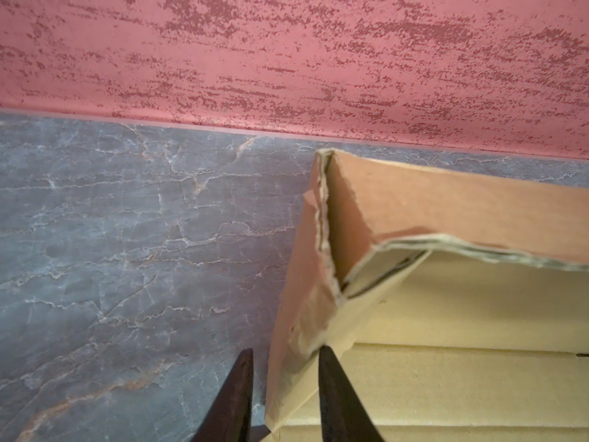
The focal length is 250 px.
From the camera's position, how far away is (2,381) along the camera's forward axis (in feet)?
0.514

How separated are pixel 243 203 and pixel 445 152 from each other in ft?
0.977

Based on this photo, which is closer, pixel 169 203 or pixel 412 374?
pixel 412 374

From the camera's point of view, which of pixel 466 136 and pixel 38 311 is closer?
pixel 38 311

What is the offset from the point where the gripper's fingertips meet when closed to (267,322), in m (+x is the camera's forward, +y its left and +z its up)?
(0.109, 0.020, -0.028)

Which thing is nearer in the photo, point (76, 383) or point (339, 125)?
point (76, 383)

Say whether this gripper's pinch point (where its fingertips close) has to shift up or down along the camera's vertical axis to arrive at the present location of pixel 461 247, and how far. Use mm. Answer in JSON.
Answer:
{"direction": "up", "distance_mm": 43}

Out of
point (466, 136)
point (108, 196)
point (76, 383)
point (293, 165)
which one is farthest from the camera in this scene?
point (466, 136)

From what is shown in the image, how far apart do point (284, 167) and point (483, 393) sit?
0.858 ft

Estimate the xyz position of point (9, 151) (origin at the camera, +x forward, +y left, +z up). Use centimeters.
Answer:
(24.4, 29.4, 6.7)

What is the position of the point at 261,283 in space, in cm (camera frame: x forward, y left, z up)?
(22.1, 3.0, -5.2)

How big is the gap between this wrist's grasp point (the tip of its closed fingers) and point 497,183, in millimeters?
108

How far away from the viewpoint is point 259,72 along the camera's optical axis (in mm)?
286

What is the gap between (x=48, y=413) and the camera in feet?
0.503

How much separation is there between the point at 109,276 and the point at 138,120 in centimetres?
18.8

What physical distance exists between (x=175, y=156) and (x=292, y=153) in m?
0.138

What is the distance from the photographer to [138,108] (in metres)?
0.313

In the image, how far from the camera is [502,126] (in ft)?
1.240

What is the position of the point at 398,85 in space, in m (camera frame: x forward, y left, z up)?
(0.311, -0.128, 0.157)

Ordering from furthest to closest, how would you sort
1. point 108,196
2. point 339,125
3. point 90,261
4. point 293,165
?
point 339,125 > point 293,165 > point 108,196 > point 90,261

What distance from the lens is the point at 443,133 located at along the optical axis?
0.381 metres

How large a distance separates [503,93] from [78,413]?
523 mm

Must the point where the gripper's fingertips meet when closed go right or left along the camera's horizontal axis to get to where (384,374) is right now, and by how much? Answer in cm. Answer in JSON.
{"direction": "right", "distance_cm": 7.0}

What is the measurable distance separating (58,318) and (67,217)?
87mm

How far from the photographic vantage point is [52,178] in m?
0.237

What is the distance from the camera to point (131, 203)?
239 mm

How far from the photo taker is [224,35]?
0.252m
